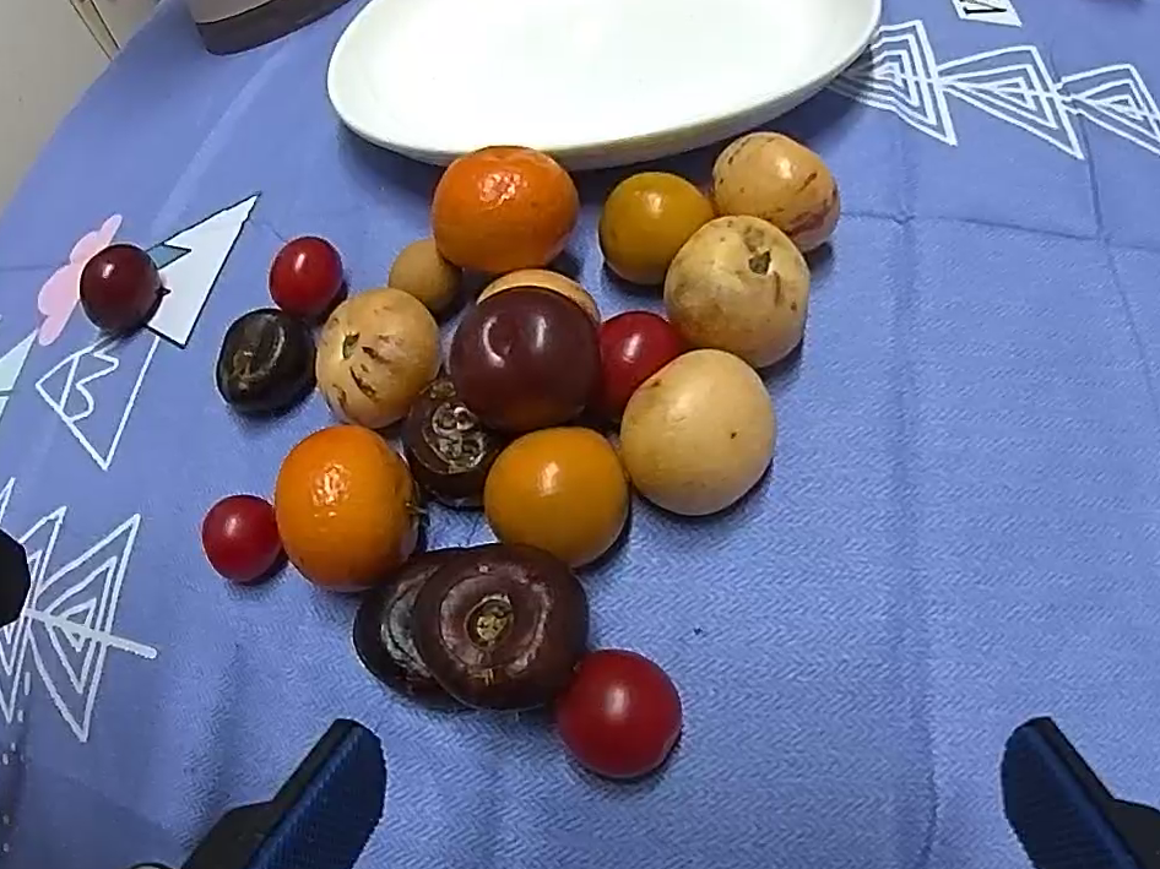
1. What gripper opening do I need for the red tomato at <617, 715> (millimeters)?
Approx. 29 mm
2. Camera-to-red tomato at <617, 715> range (millimeters)?
Approx. 173 mm
3. Is the white oval plate nearer to the camera than the dark brown chestnut-like fruit at <502, 615>, or the other way round?
The dark brown chestnut-like fruit
